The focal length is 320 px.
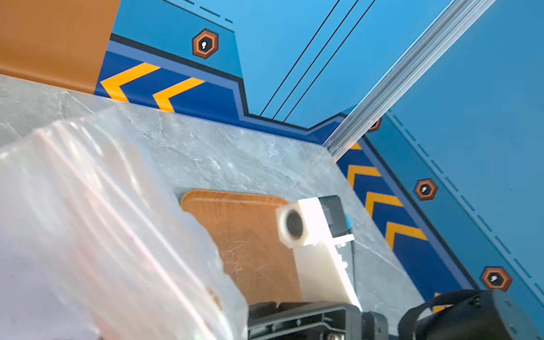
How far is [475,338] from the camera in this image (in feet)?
0.693

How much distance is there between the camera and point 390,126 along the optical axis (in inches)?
31.22

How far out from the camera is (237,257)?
40.7 cm

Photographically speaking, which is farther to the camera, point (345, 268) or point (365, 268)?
point (365, 268)

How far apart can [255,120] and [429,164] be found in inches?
15.08

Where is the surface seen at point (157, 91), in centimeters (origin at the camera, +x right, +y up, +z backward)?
(-19.1, 12.0, -52.1)

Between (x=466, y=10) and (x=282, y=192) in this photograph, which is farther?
(x=466, y=10)

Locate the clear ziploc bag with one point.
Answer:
[98, 231]

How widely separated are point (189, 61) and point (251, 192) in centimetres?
21.8

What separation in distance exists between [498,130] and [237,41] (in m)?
0.505

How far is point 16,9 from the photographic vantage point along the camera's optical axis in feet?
1.167

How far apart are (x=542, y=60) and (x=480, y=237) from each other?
1.004 feet

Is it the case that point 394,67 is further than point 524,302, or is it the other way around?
point 394,67

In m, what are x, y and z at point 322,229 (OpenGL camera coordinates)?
(0.036, -0.041, -0.237)

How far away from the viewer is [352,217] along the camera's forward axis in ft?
2.216

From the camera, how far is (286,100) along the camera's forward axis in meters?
0.687

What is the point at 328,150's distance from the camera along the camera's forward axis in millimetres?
873

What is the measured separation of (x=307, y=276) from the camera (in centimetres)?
24.9
